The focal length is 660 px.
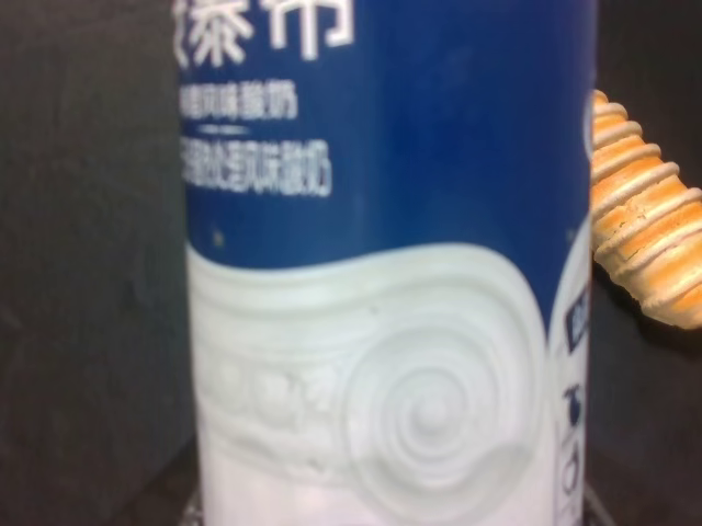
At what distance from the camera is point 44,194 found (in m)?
0.35

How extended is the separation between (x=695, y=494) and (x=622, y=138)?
0.17 meters

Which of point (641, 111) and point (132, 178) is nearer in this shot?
point (132, 178)

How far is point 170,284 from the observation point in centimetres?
33.1

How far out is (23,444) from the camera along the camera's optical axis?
11.40 inches

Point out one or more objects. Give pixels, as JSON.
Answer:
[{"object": "bottle", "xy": [384, 286]}]

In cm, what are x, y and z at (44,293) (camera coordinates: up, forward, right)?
(-1.2, 32.3, -14.7)

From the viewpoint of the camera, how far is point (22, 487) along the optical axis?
28.1 centimetres

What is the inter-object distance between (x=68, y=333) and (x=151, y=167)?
0.10 meters

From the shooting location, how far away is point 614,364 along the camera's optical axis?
1.054 ft

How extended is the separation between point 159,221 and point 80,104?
9.2cm

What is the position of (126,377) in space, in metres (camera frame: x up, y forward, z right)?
(-0.051, 0.307, -0.102)

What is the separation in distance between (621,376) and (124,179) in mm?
273

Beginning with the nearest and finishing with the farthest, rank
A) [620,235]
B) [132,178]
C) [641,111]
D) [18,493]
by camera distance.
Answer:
[18,493] < [620,235] < [132,178] < [641,111]

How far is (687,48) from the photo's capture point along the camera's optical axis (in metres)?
0.42

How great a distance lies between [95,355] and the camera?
311mm

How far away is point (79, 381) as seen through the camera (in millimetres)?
305

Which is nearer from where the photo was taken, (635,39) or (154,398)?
(154,398)
